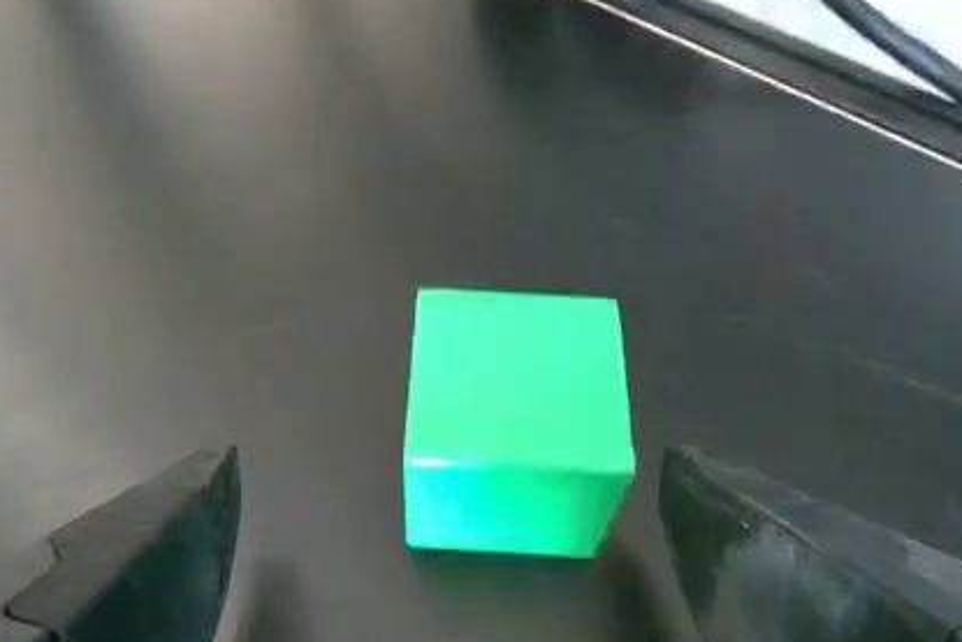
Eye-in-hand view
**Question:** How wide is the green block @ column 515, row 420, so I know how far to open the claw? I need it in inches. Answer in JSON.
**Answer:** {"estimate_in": 1.1}

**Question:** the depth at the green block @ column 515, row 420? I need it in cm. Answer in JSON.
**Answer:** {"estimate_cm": 9.8}

